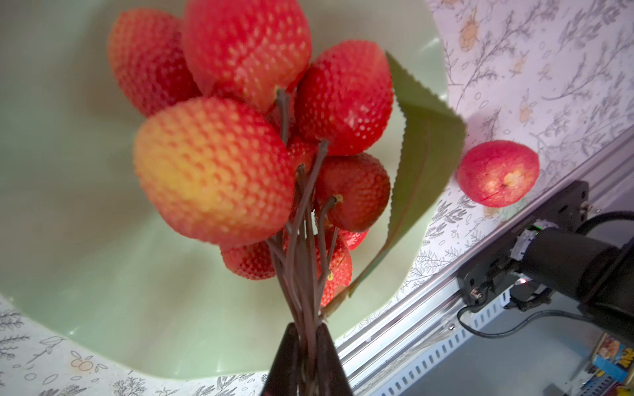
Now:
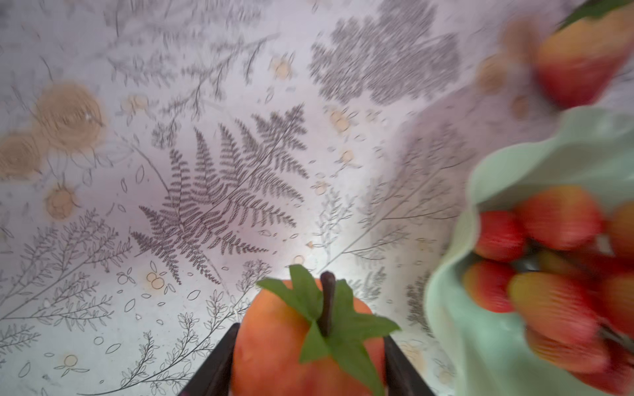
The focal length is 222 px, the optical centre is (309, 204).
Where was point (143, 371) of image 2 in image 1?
out of view
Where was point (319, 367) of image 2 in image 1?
moved
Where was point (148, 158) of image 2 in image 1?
out of view
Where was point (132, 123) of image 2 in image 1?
out of view
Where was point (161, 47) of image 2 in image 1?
out of view
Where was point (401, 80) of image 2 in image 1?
out of view
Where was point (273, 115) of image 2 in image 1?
out of view
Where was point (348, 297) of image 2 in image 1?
moved
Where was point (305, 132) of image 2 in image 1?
out of view
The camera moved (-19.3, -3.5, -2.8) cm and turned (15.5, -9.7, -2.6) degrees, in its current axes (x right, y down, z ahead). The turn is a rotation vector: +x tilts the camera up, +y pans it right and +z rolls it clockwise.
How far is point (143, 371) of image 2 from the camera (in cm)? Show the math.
Match in image 1: out of view, so can't triangulate
Estimated depth ~ 15.8 cm
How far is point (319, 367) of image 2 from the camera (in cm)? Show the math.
Match in image 1: it moved, so can't triangulate
Estimated depth ~ 6.5 cm
